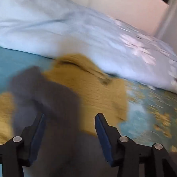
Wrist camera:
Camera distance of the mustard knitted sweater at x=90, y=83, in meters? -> 0.298 meters
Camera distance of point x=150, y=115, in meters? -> 0.372 meters
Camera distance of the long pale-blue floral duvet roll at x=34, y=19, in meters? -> 0.377 meters
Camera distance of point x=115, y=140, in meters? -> 0.084 meters
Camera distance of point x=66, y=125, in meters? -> 0.221 meters
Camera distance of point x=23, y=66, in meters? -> 0.327 meters
